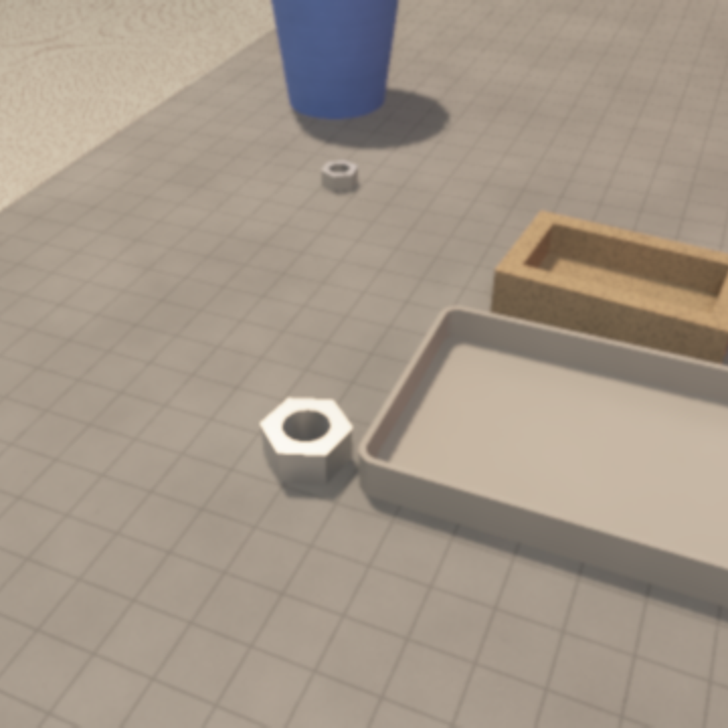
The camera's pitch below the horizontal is 38 degrees.
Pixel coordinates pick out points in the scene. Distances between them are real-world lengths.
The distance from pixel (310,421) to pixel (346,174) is 180 mm.
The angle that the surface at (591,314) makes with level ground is 90 degrees.
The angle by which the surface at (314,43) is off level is 83 degrees.
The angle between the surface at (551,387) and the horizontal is 0 degrees.
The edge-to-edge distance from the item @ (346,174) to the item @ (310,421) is 173 mm.
